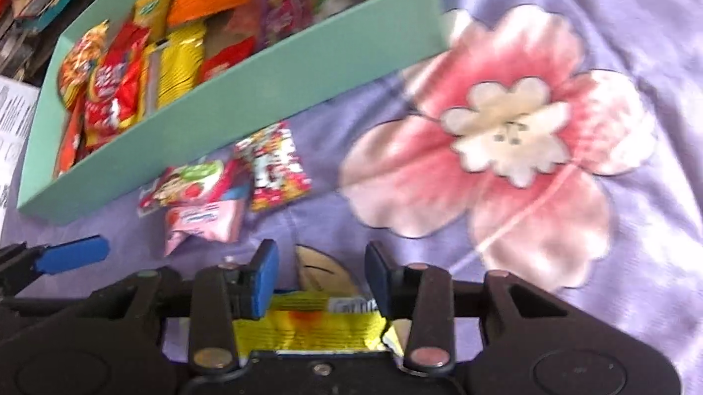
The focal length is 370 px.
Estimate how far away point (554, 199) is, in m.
0.144
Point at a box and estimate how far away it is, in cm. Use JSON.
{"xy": [381, 35], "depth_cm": 18.1}
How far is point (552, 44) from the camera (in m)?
0.171
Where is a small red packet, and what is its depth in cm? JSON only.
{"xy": [235, 51], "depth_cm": 25.5}
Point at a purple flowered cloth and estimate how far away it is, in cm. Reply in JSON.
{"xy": [542, 149], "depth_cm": 15.5}
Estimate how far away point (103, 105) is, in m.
0.277
